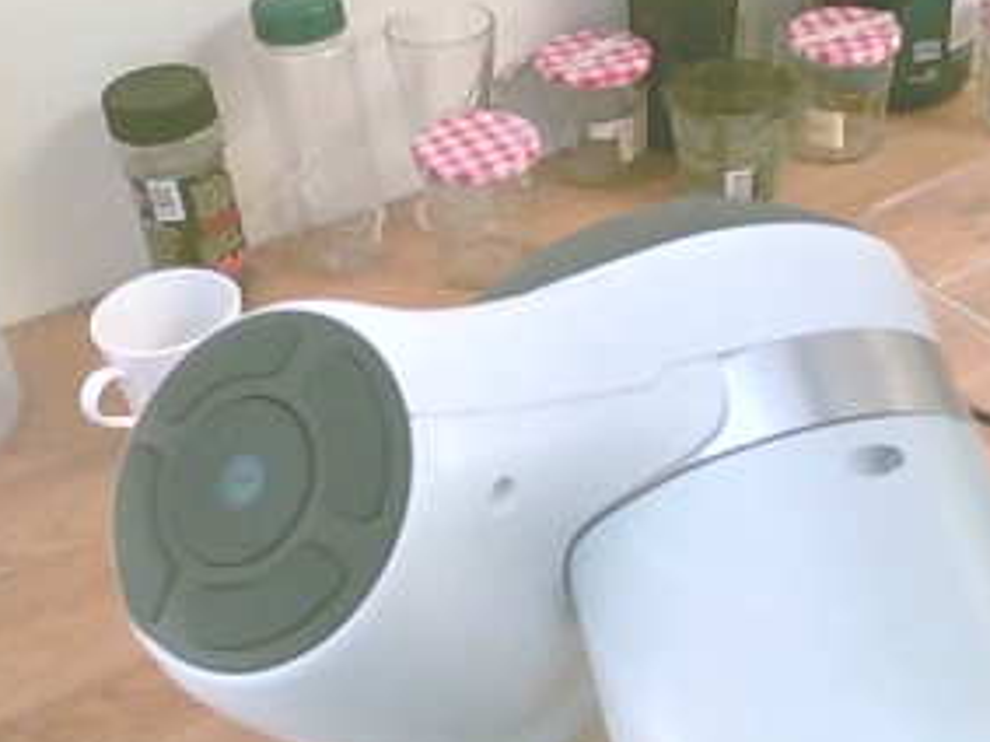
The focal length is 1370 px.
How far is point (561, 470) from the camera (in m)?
0.258
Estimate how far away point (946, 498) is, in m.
0.264
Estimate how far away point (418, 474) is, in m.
0.244
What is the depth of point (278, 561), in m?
0.246
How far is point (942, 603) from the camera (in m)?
0.250
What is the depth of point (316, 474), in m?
0.248
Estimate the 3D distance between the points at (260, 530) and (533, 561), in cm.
5.6
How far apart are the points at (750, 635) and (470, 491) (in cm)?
5.8
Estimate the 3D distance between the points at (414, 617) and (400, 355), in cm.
4.8
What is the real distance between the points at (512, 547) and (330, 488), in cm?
3.9
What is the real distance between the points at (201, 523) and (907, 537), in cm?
13.2
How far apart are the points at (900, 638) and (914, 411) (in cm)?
4.8
